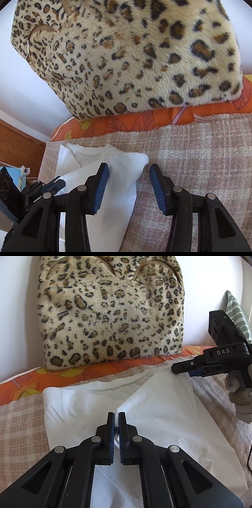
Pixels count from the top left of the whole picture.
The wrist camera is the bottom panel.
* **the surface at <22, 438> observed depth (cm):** 10
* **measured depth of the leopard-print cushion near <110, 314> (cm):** 21
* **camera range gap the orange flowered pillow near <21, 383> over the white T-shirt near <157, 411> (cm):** 2
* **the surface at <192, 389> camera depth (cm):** 19
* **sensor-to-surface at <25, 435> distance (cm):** 11
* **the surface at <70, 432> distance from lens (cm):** 11
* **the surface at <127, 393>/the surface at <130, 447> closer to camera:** surface at <130, 447>
